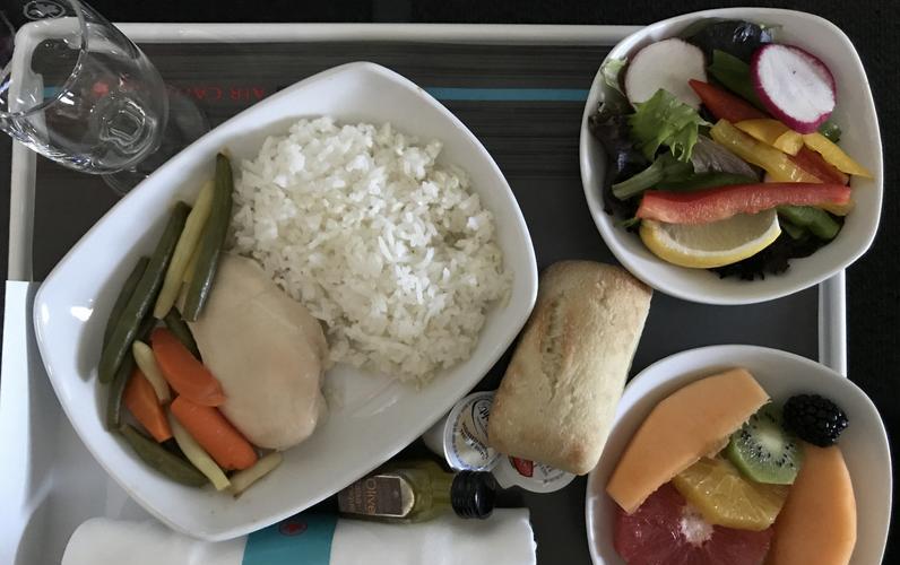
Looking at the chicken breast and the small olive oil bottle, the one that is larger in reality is the chicken breast.
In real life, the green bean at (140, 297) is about 9 centimetres long.
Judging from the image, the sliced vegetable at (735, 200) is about 9 centimetres long.
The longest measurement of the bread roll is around 9 centimetres.
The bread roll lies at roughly 54 centimetres from the camera.
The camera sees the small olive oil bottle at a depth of 55 centimetres.
